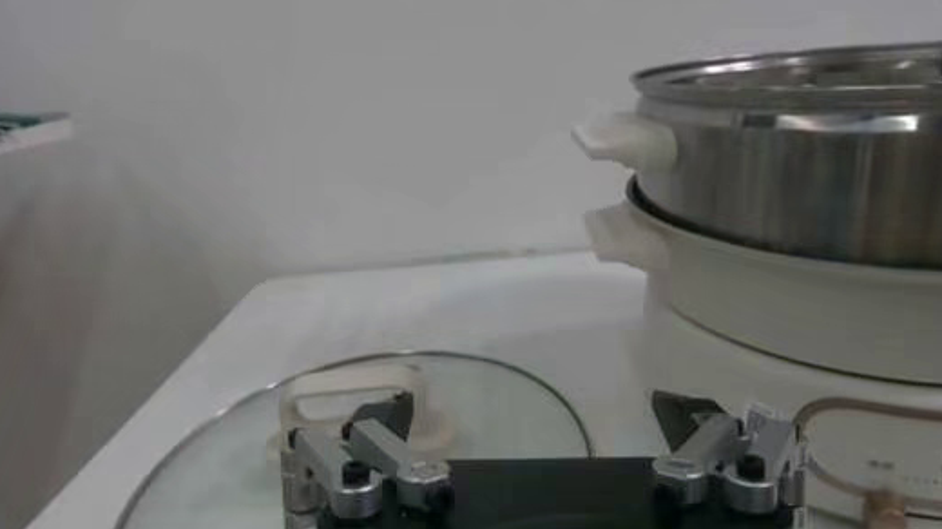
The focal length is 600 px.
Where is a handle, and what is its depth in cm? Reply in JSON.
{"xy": [620, 138], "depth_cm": 31.7}
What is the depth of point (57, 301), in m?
0.734
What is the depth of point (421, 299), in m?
0.624
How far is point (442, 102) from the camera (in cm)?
65.7
